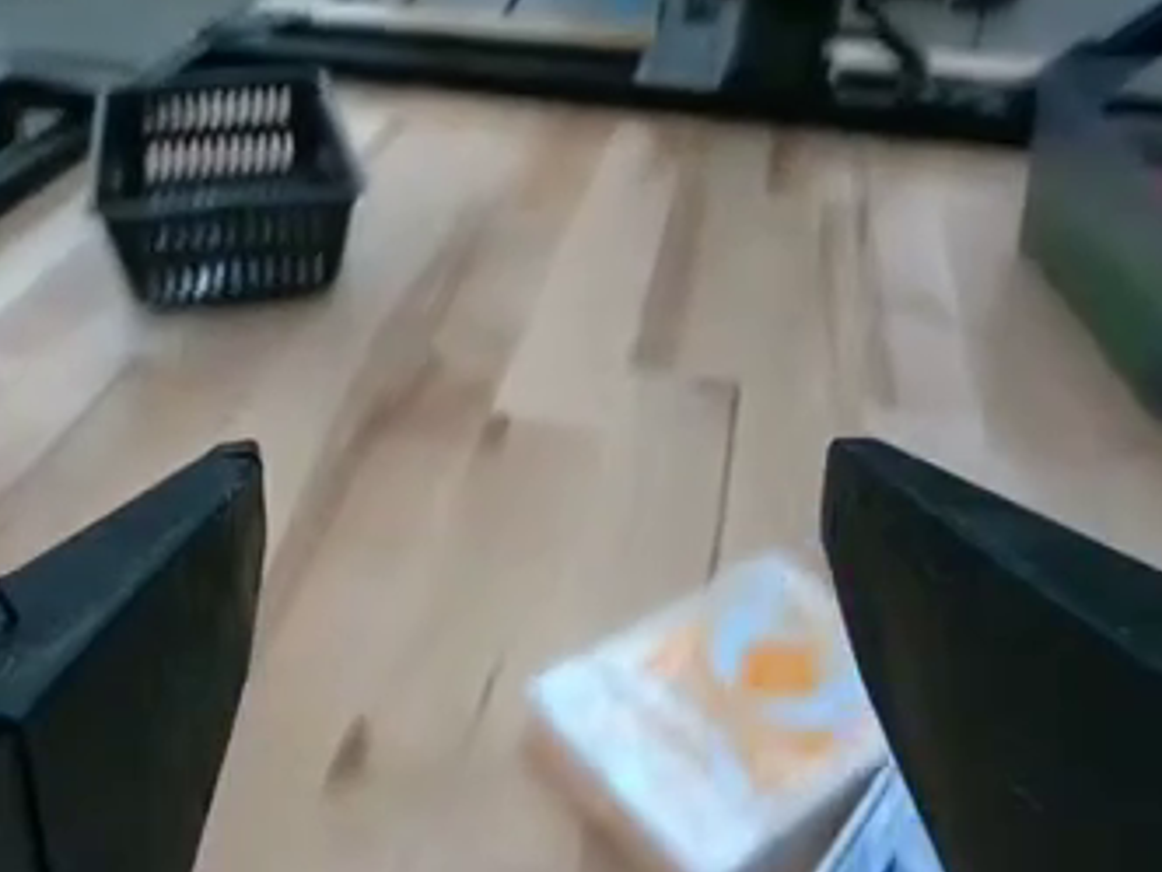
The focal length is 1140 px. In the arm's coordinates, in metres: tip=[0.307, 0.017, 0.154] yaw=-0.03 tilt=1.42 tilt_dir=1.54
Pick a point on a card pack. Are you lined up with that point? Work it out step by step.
Card pack: pixel (701, 719)
Spot straight below the gripper: below the picture
Gap right in the picture: about 0.050 m
Gap up in the picture: about 0.104 m
Picture right, in the arm's axes = (cos(yaw), sin(yaw)) = (cos(-0.03), sin(-0.03)) = (1.000, -0.030)
Picture up, in the arm's axes = (-sin(yaw), cos(yaw)) = (0.030, 1.000)
Move = gap right * picture right + gap up * picture up = 0.050 * (1.000, -0.030) + 0.104 * (0.030, 1.000) = (0.053, 0.102) m
Goal = tip + move = (0.307, 0.017) + (0.053, 0.102) = (0.360, 0.119) m
Length of the move = sqrt(0.053^2 + 0.102^2) = 0.115 m
Lined up (within 0.02 m)? 0.115 >= 0.02, so no
